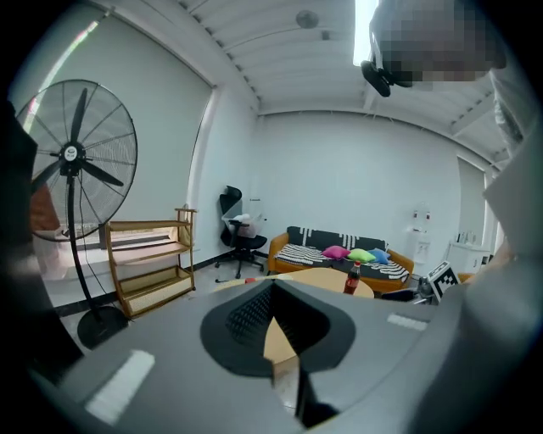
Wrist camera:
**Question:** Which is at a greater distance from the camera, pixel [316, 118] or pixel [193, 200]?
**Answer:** pixel [316, 118]

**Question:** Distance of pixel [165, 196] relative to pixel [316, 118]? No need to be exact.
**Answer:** ~250 cm

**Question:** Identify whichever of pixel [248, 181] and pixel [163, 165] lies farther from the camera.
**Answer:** pixel [248, 181]

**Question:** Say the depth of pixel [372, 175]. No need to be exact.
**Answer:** ~158 cm

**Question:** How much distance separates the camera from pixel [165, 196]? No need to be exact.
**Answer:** ~109 cm

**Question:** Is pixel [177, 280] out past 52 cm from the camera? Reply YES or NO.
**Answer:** YES

